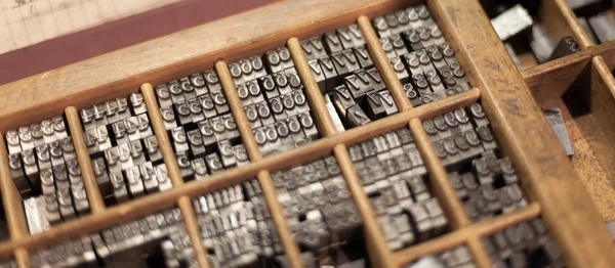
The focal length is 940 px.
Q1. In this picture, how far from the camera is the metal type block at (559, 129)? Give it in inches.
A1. The camera is 15.0 inches from the metal type block at (559, 129).

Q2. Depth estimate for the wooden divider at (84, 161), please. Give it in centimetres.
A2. 35.2 centimetres from the camera.

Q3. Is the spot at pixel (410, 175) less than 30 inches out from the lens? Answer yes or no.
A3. Yes.

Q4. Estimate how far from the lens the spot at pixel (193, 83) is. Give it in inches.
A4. Looks like 14.5 inches.

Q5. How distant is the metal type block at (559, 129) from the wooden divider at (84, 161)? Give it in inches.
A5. I'd say 7.4 inches.

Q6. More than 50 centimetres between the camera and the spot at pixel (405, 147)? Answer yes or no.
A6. No.

